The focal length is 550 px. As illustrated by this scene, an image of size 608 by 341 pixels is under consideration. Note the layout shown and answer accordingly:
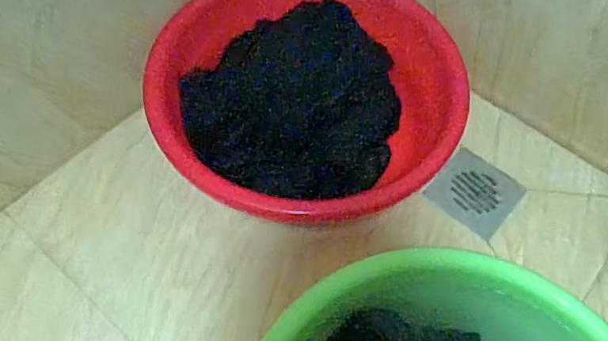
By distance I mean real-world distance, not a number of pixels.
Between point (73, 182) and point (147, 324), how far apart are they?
214mm

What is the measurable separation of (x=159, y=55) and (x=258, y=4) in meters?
0.143

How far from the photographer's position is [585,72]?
65.0 centimetres

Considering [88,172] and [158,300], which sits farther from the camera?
[88,172]

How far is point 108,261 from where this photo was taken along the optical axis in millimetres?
628

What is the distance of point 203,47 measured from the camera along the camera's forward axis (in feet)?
2.137

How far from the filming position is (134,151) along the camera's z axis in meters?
0.703

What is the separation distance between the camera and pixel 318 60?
69.0 centimetres

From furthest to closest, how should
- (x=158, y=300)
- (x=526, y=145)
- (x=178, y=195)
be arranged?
(x=526, y=145)
(x=178, y=195)
(x=158, y=300)

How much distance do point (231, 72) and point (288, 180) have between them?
15.0 cm

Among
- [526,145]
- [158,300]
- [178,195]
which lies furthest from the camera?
[526,145]

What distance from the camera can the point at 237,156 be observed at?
64.6 centimetres

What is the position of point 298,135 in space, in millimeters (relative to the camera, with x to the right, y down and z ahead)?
(-6, -43, 678)

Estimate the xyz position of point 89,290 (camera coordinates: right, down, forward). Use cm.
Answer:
(-23.7, 13.3, 60.7)

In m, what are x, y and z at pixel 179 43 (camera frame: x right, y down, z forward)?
(-0.146, -0.148, 0.638)

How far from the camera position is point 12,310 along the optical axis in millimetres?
592

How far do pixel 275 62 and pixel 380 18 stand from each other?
14.4 centimetres

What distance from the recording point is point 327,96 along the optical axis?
2.265 ft

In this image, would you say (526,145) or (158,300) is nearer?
(158,300)

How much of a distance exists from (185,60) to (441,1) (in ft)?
1.136

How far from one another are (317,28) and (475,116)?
0.251 meters

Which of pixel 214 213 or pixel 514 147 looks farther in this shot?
pixel 514 147

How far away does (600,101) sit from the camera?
659 millimetres
